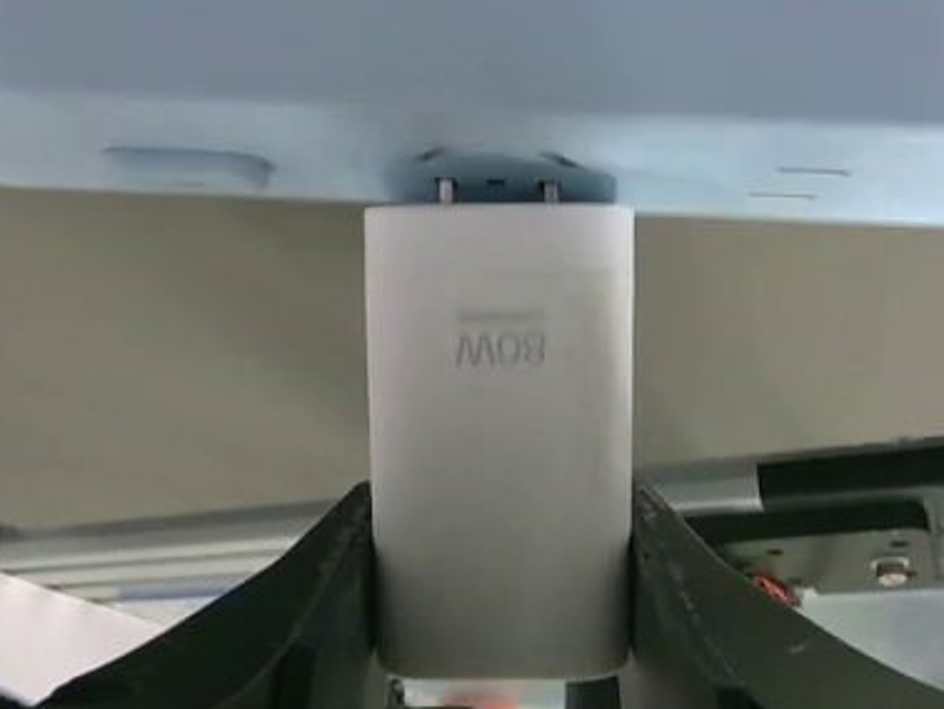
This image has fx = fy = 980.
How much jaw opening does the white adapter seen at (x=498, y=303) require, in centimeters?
About 3.2 centimeters, judging by the image.
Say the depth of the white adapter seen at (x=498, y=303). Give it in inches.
The camera is 4.6 inches from the white adapter seen at (x=498, y=303).
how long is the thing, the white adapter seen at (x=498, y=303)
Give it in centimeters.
I'd put the white adapter seen at (x=498, y=303) at 5.9 centimeters.
